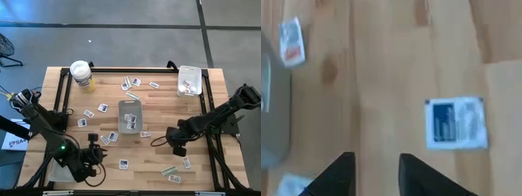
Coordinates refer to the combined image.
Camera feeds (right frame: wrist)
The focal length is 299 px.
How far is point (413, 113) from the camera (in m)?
0.286
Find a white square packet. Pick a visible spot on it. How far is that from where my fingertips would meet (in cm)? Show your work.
Where the fingertips would meet: pixel (381, 170), depth ≈ 11.0 cm
White square packet: pixel (456, 122), depth ≈ 27.0 cm
Ahead = object depth - fingertip depth = 27.0 - 11.0 = 16.0 cm
Right of the fingertips ≈ 8.2 cm
Down from the fingertips ≈ -1.5 cm
Distance = √(ahead² + right² + down²) = √(16.0² + 8.2² + (-1.5)²) = 18.0 cm
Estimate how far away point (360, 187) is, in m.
0.274
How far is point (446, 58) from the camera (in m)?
0.298
